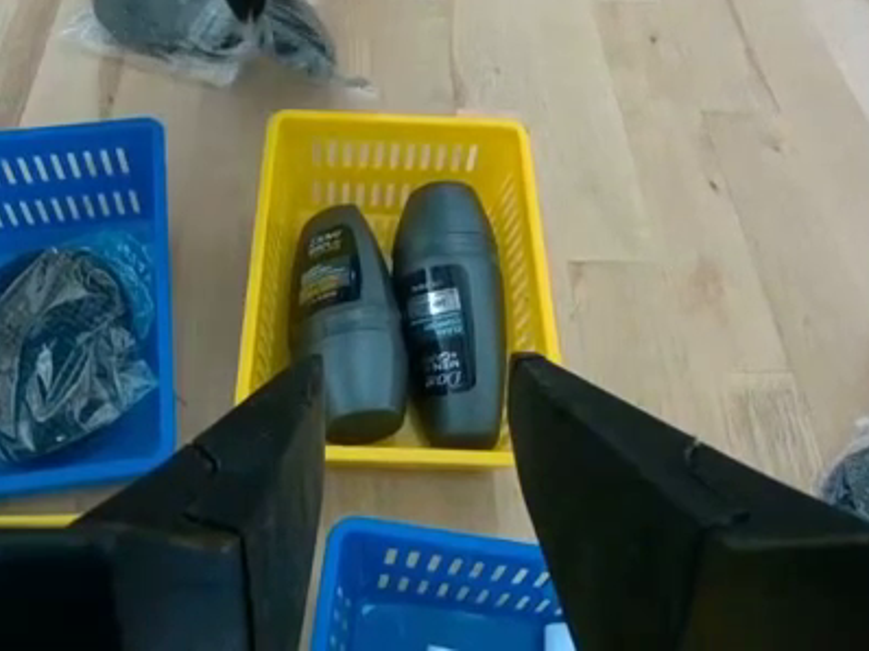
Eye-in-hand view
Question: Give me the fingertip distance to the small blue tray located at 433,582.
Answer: About 15.7 centimetres

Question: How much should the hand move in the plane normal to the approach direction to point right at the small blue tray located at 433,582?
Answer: 1.8 centimetres to the right and 12.8 centimetres down

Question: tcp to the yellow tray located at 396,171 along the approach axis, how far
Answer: About 22.5 centimetres

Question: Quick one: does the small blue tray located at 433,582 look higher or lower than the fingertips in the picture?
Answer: Lower

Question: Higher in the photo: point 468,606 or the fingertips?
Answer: The fingertips

